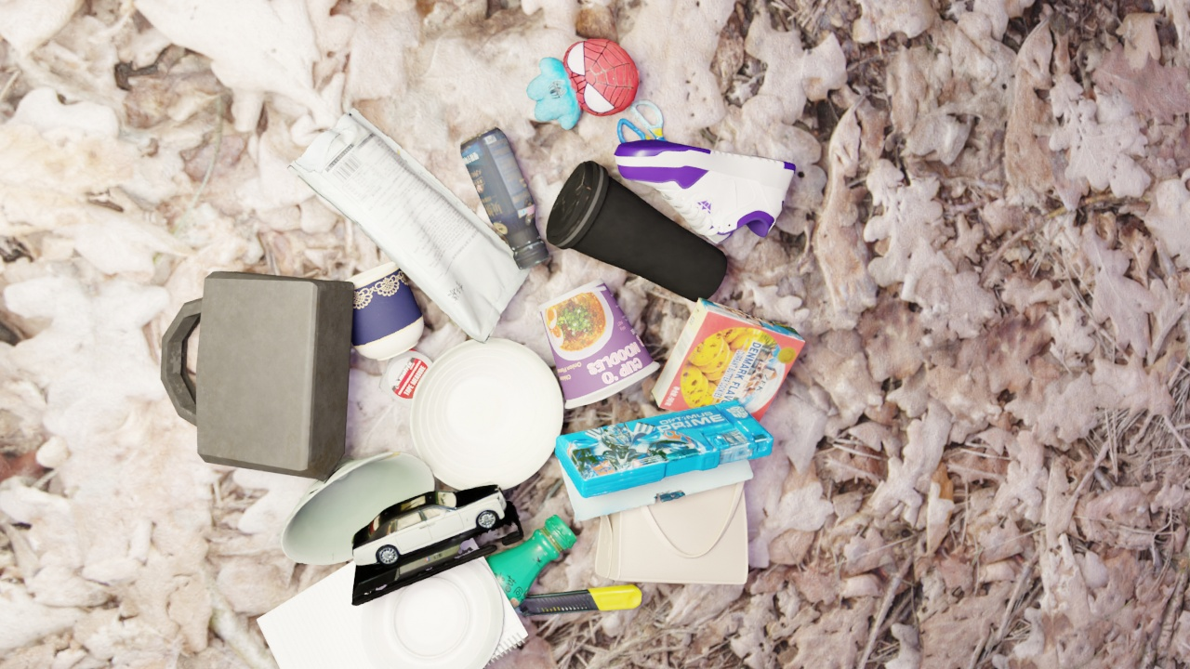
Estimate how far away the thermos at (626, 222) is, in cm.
101.2
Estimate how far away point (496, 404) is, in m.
0.954
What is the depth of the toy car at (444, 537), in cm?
92.0
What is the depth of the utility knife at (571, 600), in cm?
105.9
